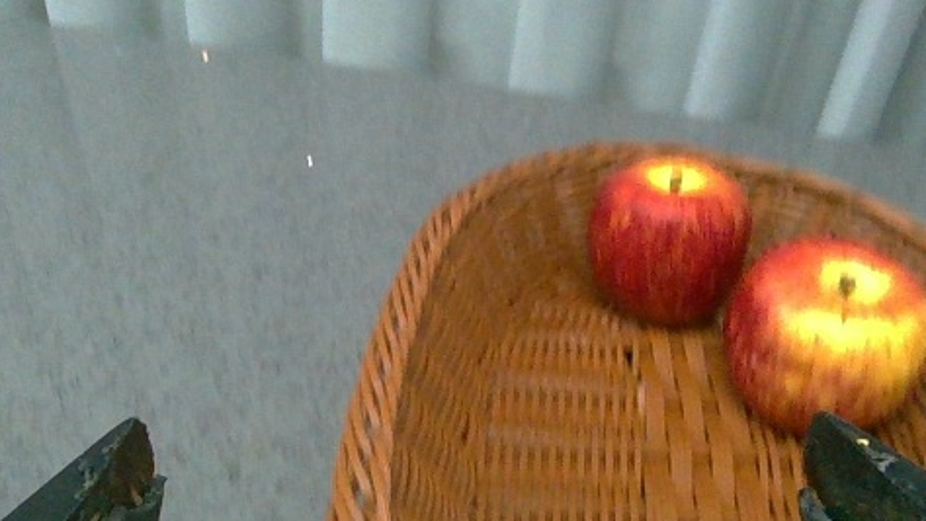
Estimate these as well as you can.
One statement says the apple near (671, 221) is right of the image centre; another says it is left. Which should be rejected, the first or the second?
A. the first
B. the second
B
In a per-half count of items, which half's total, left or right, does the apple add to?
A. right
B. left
A
